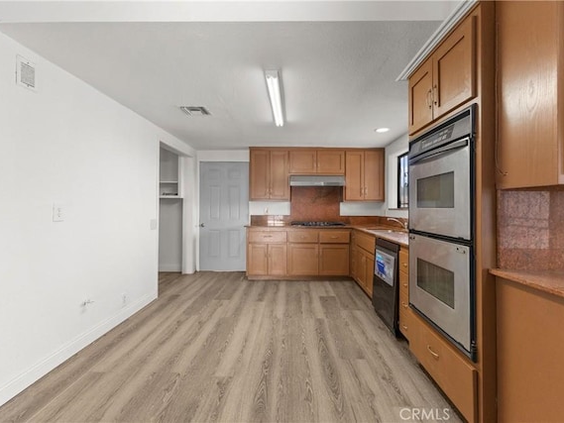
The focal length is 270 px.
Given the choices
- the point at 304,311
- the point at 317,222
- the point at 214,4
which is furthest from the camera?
the point at 317,222

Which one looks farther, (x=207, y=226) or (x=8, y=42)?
(x=207, y=226)

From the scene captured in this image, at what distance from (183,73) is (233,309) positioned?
2.47 metres

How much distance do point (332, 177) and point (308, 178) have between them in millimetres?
422

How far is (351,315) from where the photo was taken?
3012 mm

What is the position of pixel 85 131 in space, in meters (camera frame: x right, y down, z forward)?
(-1.71, -0.70, 2.44)

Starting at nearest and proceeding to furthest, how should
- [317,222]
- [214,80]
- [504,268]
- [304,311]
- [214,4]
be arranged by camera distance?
[504,268]
[214,4]
[214,80]
[304,311]
[317,222]

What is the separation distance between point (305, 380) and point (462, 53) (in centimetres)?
216

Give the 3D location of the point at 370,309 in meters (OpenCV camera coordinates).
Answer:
(1.04, 1.15, 3.20)

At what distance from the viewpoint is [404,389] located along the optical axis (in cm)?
176

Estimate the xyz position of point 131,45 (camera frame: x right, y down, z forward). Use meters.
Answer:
(-1.00, -1.11, 1.86)

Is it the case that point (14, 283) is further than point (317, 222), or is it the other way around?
point (317, 222)

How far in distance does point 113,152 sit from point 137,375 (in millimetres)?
2070

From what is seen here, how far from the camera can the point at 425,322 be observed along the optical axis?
1.79 m

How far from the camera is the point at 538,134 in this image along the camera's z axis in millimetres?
1079

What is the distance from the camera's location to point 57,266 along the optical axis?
215cm

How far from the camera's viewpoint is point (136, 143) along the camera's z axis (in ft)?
10.6

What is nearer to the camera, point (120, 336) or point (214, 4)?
point (214, 4)

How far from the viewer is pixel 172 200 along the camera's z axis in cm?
525

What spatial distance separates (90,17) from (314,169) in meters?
3.62

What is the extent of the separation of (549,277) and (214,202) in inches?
186

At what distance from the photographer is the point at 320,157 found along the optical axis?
4.82 m

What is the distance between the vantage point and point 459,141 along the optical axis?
1.40 m
